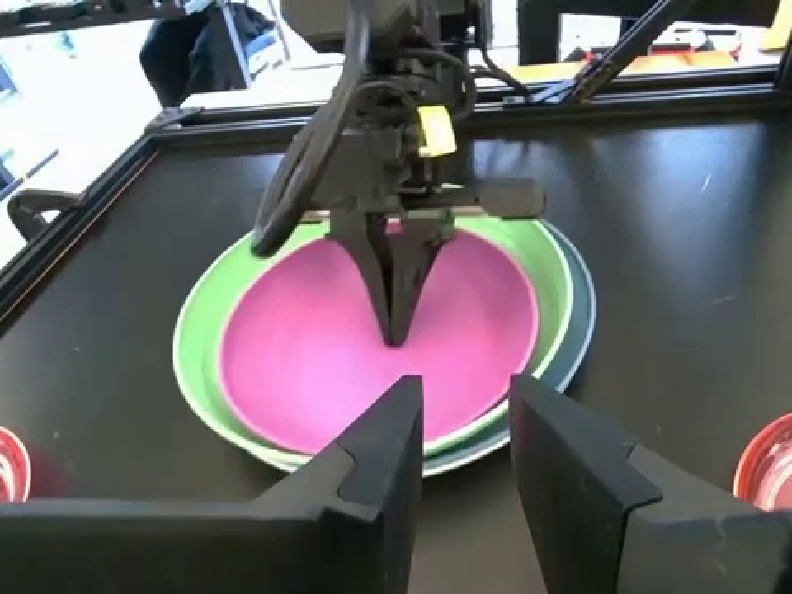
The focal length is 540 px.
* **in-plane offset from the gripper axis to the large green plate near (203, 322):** 14 cm to the left, 7 cm down
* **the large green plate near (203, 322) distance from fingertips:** 27 cm
